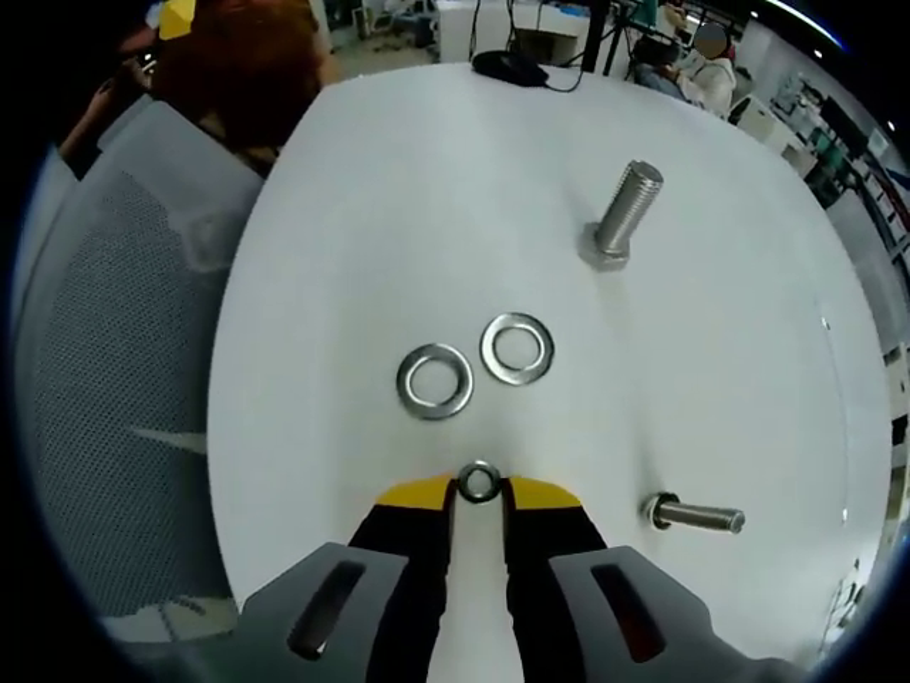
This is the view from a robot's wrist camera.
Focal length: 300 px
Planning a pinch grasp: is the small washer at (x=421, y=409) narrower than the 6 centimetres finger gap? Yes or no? yes
